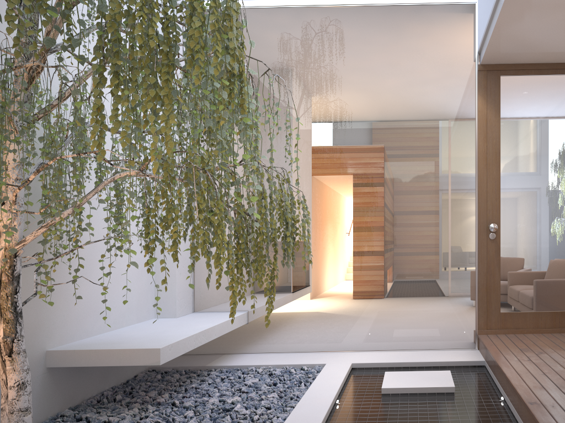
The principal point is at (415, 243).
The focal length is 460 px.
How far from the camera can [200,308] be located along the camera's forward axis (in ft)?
13.9

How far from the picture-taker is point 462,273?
13.9 ft

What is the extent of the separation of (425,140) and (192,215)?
2.71 meters

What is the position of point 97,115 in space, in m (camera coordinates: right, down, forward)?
(-0.97, -0.39, 1.41)

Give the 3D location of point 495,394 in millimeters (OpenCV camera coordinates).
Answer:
(579, 1026, 3141)

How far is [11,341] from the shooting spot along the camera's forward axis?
1.89 meters

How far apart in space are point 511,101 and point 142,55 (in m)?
3.45

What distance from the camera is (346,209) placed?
4226 millimetres

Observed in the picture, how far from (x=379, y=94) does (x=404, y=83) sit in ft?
0.82

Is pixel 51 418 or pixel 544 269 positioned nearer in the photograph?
pixel 51 418

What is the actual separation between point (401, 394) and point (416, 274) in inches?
51.3

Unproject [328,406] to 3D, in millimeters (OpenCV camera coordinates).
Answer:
(-499, 997, 2825)

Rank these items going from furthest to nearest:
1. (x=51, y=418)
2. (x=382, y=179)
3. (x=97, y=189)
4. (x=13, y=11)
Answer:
1. (x=382, y=179)
2. (x=51, y=418)
3. (x=97, y=189)
4. (x=13, y=11)

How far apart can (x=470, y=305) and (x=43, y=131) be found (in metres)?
3.35

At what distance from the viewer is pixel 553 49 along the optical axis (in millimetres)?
3924

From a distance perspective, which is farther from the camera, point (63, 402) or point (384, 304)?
point (384, 304)

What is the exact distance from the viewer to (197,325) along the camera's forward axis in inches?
140

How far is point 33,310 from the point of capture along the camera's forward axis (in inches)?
106

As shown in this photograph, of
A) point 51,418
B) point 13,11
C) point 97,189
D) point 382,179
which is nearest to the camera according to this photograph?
point 13,11

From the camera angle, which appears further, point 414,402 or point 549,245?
point 549,245

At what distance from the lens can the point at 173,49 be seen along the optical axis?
1443mm

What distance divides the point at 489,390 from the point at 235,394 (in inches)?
68.8

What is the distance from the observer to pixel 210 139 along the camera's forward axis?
8.34 ft
